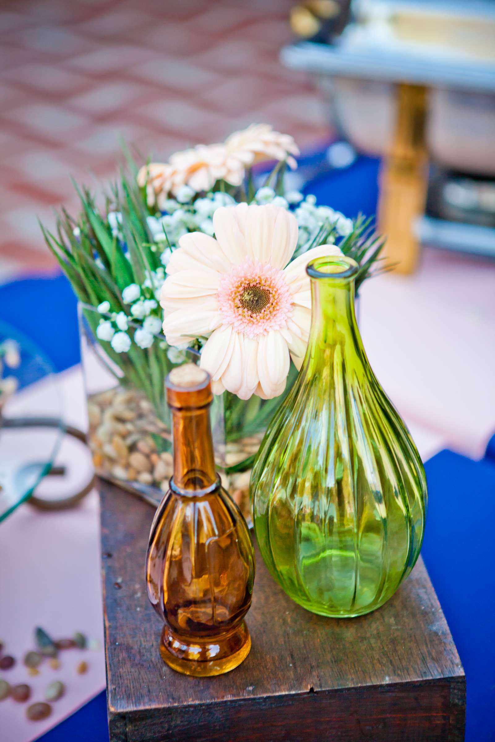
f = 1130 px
<question>Longest side of the green glass vase at (x=337, y=470) — how long in millimeters?</question>
<answer>172 millimeters</answer>
<question>Would the amber glass bottle go between two walls 80 millimeters apart? Answer yes or no.</question>
<answer>Yes</answer>
<question>The amber glass bottle or the wooden stand leg bigger?</question>
<answer>The wooden stand leg</answer>
